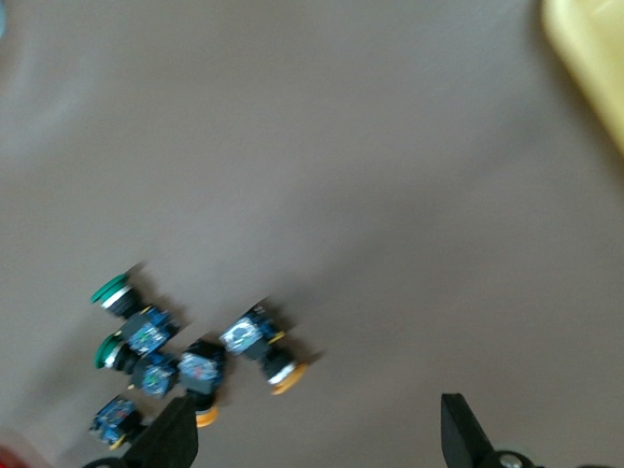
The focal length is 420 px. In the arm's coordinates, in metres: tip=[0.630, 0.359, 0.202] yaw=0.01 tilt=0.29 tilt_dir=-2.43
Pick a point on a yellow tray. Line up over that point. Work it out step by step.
Yellow tray: at (620, 40)
Going straight down, the gripper lands at: (384, 252)
Error right in the image ≈ 0.155 m
Error up in the image ≈ 0.157 m
Image right, in the arm's axes = (cos(yaw), sin(yaw)) = (cos(0.01), sin(0.01)) = (1.000, 0.010)
Image up, in the arm's axes = (-sin(yaw), cos(yaw)) = (-0.010, 1.000)
Move = error right × image right + error up × image up = 0.155 × (1.000, 0.010) + 0.157 × (-0.010, 1.000) = (0.153, 0.159) m
Goal = tip + move = (0.630, 0.359) + (0.153, 0.159) = (0.783, 0.518) m
Distance to move = √(0.153² + 0.159²) = 0.221 m
Lined up before the move (within 0.02 m)? 0.221 ≥ 0.02, so no
